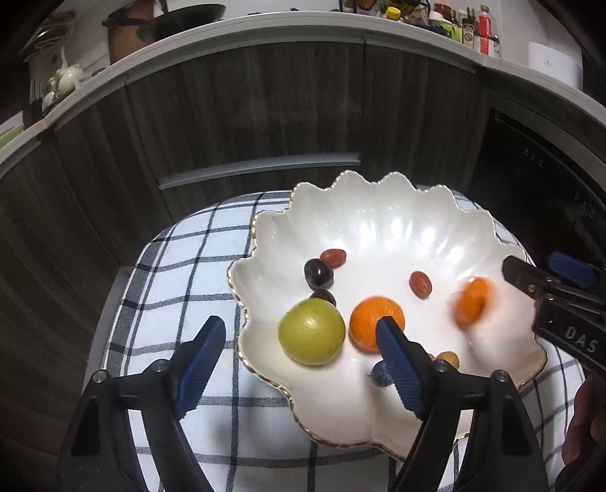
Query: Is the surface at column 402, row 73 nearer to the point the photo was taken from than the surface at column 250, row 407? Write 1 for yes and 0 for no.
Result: 0
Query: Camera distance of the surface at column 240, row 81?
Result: The depth is 0.406 m.
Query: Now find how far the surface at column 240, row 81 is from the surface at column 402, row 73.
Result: Straight line: 0.395 m.
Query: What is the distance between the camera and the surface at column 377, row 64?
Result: Roughly 0.387 m from the viewpoint.
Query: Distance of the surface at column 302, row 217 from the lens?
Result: Its depth is about 0.237 m.
